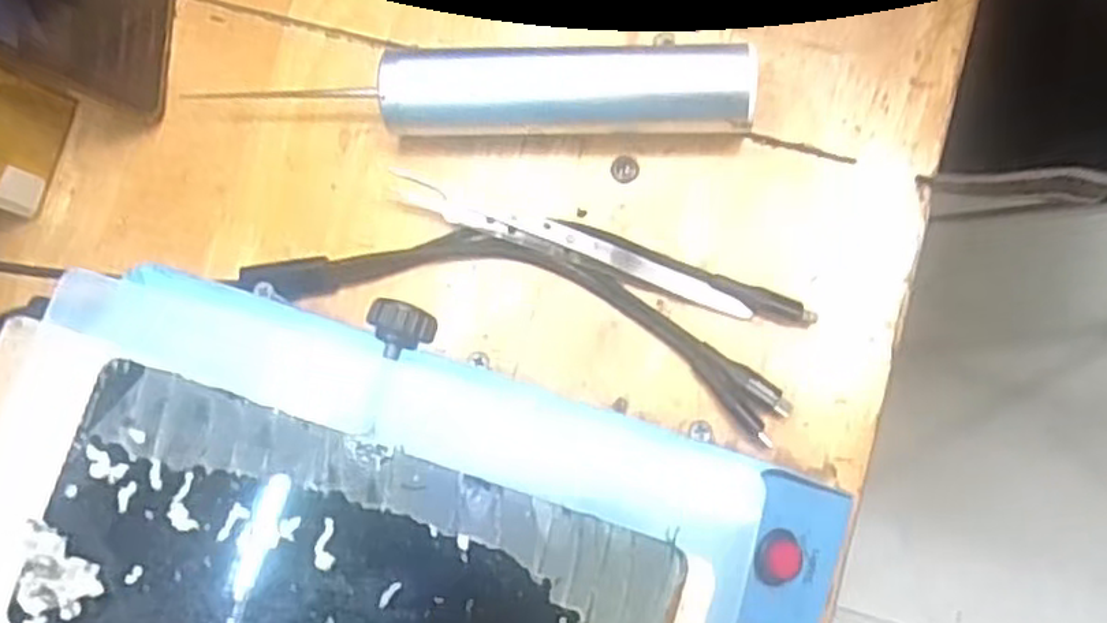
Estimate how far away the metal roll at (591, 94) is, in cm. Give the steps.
Edge pixels: (377, 91), (757, 87)
Real span across the view ≈ 14.8 cm
Span in pixels = √((757 − 377)² + (91 − 87)²) = 380 px
Focal length ≈ 880 px
Depth = focal length × real span / span in pixels = 880 × 14.8 / 380 = 34.3 cm
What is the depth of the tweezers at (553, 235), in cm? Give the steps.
Edge pixels: (394, 192), (755, 314)
Real span across the view ≈ 15.0 cm
Span in pixels = √((755 − 394)² + (314 − 192)²) = 381 px
Depth = focal length × real span / span in pixels = 880 × 15.0 / 381 = 34.6 cm
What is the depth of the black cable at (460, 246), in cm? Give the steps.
Edge pixels: (269, 263), (782, 415)
Real span across the view ≈ 20.8 cm
Span in pixels = √((782 − 269)² + (415 − 263)²) = 535 px
Depth = focal length × real span / span in pixels = 880 × 20.8 / 535 = 34.2 cm
